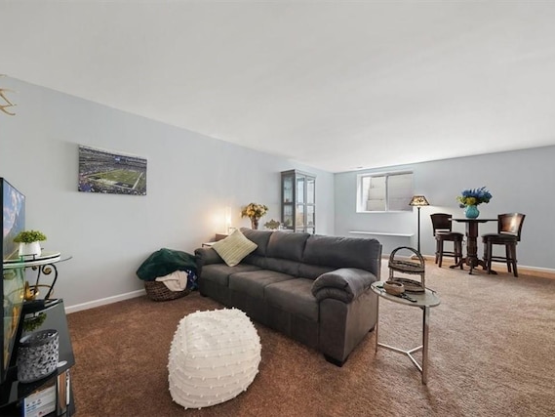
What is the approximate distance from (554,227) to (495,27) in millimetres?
4905

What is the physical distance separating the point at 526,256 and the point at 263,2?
251 inches

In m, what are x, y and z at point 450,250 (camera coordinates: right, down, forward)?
(3.97, 0.96, 5.48)

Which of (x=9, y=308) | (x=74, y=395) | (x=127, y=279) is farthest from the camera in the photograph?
(x=127, y=279)

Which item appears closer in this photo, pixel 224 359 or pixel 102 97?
pixel 224 359

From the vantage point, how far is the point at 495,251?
504 centimetres

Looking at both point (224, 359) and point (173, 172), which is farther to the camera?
point (173, 172)

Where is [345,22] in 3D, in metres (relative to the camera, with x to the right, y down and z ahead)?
(0.47, -1.26, 1.63)

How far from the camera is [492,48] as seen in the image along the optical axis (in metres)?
1.87

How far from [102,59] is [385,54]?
237cm

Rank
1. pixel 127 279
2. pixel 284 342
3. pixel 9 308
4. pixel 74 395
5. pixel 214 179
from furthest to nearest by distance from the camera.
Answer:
pixel 214 179 → pixel 127 279 → pixel 284 342 → pixel 74 395 → pixel 9 308

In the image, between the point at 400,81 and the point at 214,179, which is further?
the point at 214,179

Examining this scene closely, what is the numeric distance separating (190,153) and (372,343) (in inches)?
135

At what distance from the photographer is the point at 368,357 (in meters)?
1.87

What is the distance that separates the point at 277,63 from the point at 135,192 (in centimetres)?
241

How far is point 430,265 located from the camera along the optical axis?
204 inches

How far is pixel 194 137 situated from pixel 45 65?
6.05 feet

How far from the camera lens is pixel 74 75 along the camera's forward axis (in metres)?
2.27

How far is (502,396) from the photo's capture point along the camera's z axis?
4.85 feet

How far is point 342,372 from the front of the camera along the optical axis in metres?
1.69

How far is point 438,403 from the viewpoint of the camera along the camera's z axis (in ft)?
4.66

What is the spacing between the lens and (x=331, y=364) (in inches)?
70.3

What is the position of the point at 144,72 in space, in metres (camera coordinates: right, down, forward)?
(-1.23, -1.26, 2.22)
